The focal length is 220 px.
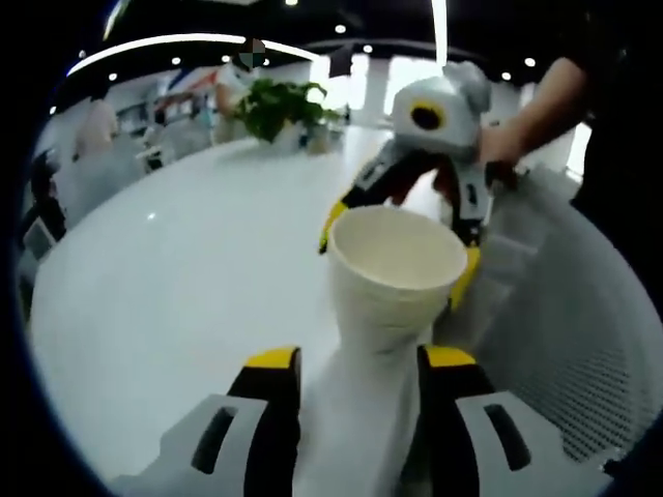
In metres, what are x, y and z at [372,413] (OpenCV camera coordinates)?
(0.014, 0.120, 0.134)

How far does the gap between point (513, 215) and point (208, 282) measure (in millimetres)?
380

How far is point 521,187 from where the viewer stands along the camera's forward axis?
0.218 m

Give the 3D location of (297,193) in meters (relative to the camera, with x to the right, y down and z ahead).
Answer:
(-0.115, -0.126, 0.431)

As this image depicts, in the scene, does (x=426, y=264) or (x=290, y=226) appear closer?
(x=426, y=264)

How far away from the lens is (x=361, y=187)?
19.7cm

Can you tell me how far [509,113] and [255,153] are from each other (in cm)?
522.5

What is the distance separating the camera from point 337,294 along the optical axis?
0.116m

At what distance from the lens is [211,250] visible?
26.7 centimetres

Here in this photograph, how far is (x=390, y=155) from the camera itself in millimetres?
193

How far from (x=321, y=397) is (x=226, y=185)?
0.513 meters

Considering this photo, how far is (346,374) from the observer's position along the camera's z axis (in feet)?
0.526

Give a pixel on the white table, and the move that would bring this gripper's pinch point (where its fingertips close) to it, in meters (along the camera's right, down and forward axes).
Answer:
(186,280), offset (-0.206, -0.018, 0.092)

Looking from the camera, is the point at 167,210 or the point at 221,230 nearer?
the point at 221,230

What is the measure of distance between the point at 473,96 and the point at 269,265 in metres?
0.274

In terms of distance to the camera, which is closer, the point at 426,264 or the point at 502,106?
the point at 426,264

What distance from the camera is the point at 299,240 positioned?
29.9 centimetres

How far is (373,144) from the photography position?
100.2 cm
